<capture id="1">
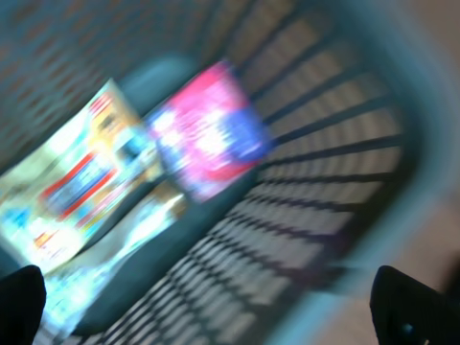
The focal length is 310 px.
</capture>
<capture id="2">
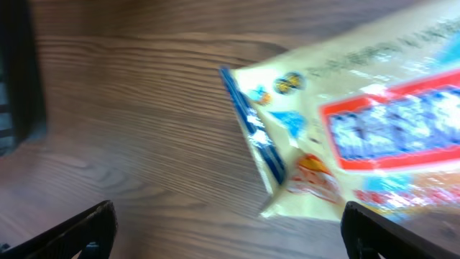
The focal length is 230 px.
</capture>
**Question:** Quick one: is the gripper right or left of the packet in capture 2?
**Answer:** left

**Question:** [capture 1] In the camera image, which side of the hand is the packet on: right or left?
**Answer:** left

